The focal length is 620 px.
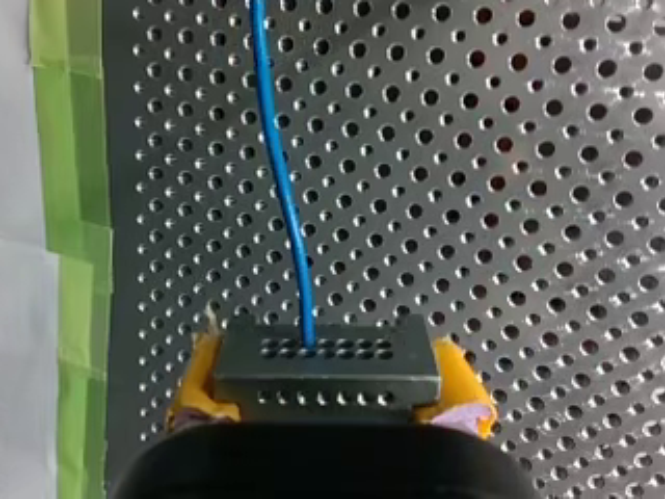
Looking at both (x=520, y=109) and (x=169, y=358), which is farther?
(x=169, y=358)

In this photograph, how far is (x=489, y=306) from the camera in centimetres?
34.7

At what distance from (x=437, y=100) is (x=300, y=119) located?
7.5 cm

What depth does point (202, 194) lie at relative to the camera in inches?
15.03

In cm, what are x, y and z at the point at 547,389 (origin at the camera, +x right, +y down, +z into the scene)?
(12.0, 7.8, 35.0)

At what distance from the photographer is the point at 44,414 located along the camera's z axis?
0.47 metres

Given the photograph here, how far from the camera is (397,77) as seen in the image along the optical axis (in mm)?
329

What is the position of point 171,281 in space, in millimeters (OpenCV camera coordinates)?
(-105, 21, 404)

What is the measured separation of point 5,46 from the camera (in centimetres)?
39.2

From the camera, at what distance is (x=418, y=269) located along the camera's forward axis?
0.35m

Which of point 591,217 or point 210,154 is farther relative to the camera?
point 210,154

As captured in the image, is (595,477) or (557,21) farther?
(595,477)

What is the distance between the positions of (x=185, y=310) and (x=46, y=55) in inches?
7.02

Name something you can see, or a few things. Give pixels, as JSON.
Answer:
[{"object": "blue cable", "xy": [285, 188]}, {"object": "grey connector", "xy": [327, 364]}]

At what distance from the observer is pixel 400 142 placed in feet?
1.10

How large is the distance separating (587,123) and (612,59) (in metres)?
0.03

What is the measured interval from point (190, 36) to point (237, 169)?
0.257 ft

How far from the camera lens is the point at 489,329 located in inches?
13.77
